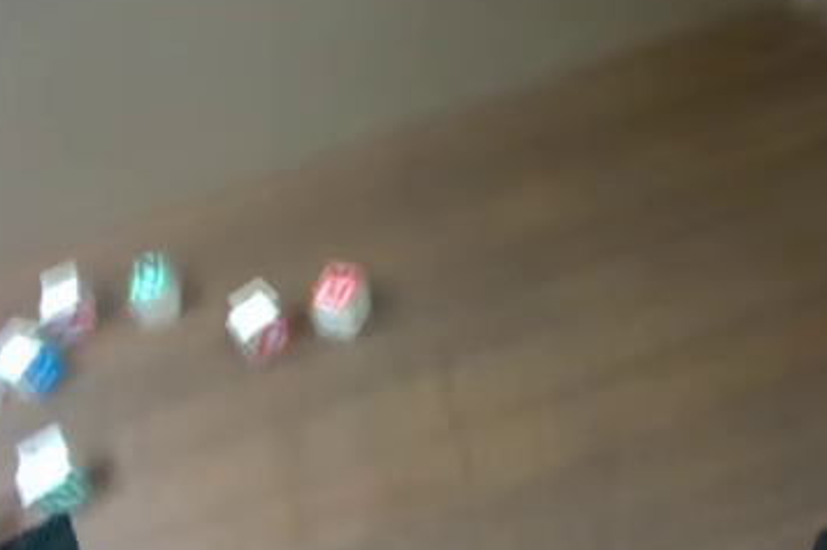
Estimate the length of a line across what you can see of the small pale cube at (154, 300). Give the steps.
Physical size ≈ 5.7 cm
Endpoints: (154, 254), (154, 326)
Apparent size = 326 - 254 = 72 px
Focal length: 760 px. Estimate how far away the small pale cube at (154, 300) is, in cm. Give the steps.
Depth = focal length × physical size / apparent size = 760 × 5.7 / 72 = 60.2 cm
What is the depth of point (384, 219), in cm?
62.9
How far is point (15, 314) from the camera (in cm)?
62.7
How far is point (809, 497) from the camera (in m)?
0.41
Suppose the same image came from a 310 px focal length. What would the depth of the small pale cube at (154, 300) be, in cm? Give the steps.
Depth = focal length × physical size / apparent size = 310 × 5.7 / 72 = 24.5 cm
